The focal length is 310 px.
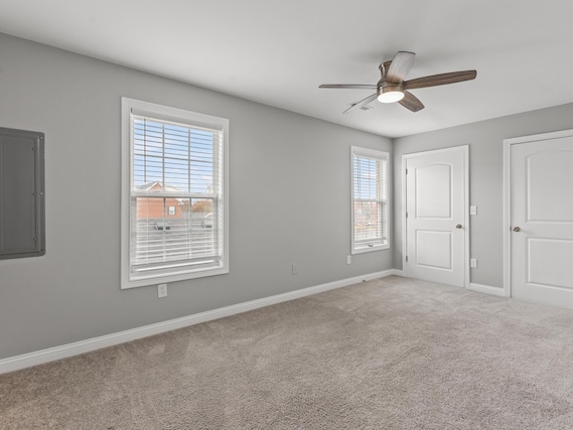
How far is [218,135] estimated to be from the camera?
338cm

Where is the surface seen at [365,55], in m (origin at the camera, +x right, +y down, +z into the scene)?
(0.65, -1.31, 2.51)

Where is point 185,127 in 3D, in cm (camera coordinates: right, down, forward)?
(-101, -89, 315)

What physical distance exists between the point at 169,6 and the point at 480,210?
173 inches

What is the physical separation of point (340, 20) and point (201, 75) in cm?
144

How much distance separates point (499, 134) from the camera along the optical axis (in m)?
4.08

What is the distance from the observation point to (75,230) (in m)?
2.53

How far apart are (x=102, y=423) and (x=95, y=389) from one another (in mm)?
400

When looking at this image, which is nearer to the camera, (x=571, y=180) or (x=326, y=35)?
(x=326, y=35)

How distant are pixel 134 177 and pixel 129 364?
1.56m

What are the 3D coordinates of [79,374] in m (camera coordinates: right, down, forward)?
(-1.47, 1.13, 2.23)

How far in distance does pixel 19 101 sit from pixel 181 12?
1395mm

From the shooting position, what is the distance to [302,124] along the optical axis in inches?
162

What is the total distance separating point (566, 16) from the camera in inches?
77.5

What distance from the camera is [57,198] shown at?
2.46 m

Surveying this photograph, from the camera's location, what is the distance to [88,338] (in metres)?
2.58

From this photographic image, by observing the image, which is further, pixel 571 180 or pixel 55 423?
pixel 571 180

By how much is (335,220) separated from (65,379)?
342cm

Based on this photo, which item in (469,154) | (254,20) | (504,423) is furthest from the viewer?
(469,154)

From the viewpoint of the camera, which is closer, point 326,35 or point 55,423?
point 55,423

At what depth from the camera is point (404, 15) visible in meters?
1.99

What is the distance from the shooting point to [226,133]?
11.1ft

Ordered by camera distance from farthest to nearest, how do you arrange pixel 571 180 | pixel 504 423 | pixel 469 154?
1. pixel 469 154
2. pixel 571 180
3. pixel 504 423
